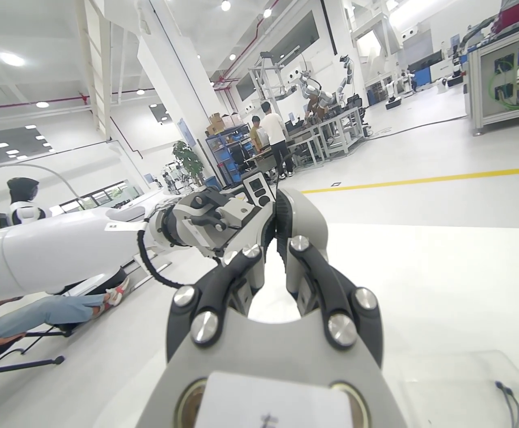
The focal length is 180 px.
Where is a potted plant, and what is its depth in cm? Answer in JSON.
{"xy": [183, 152], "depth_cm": 514.5}
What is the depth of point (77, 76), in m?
4.906
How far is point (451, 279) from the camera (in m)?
0.281
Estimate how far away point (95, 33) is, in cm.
399.6
